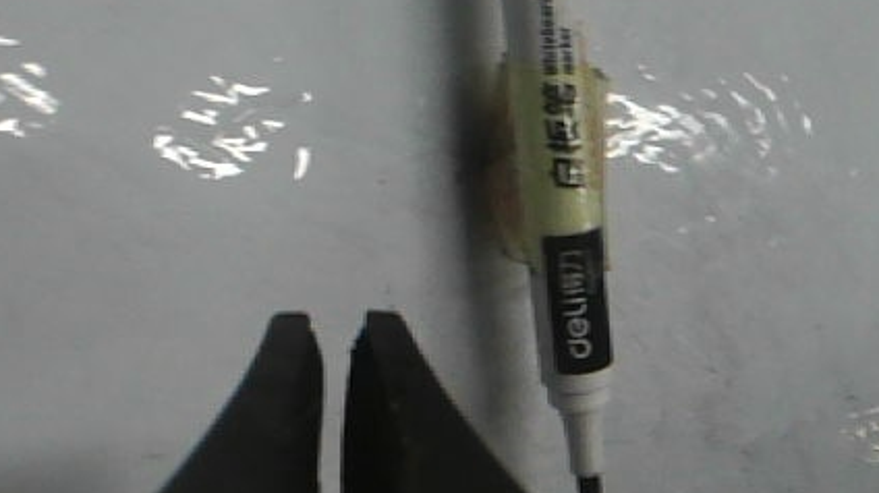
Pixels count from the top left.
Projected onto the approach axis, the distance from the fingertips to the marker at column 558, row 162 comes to 0.081 m.
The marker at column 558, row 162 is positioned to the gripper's right.
